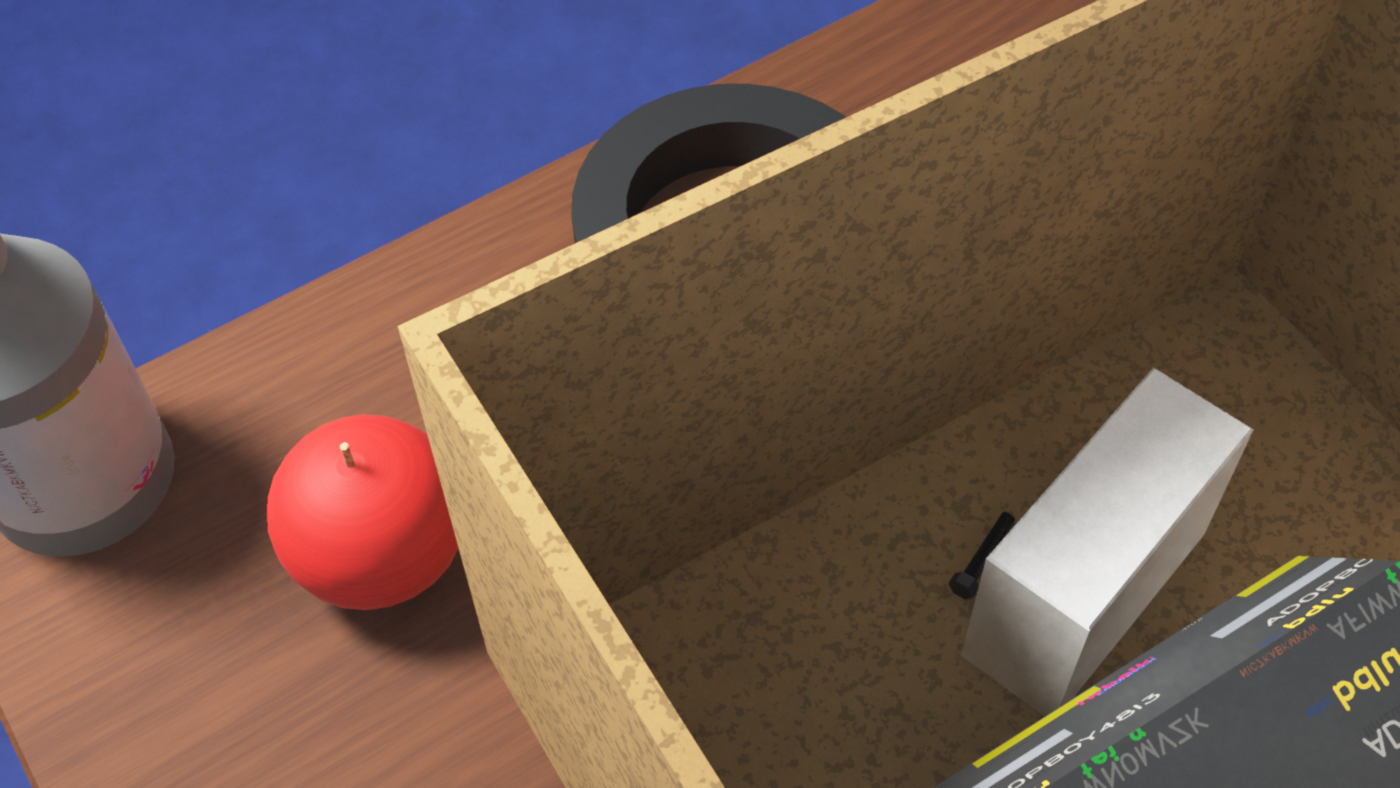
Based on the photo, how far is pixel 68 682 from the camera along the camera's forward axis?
51.9 cm

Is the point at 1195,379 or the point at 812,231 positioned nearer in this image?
the point at 812,231

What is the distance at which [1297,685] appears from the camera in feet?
1.25

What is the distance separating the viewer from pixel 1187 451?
1.582 feet

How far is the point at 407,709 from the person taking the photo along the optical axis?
1.681 feet

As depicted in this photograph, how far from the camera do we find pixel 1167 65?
46.7 cm

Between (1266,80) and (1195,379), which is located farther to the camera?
(1195,379)

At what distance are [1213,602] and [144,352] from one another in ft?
4.56

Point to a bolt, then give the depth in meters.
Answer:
(973, 570), 0.526 meters

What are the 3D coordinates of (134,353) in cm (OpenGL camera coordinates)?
(-57.1, 4.1, -170.8)

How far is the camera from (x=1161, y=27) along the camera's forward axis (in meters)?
0.45

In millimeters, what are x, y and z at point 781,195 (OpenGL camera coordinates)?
(20, 48, -413)

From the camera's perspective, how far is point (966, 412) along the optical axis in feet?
1.85

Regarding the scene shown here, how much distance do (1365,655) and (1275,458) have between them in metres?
0.18

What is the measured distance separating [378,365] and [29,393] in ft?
0.44

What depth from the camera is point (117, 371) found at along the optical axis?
1.673 feet

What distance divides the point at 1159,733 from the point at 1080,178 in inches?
6.92

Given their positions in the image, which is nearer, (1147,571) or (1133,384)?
(1147,571)
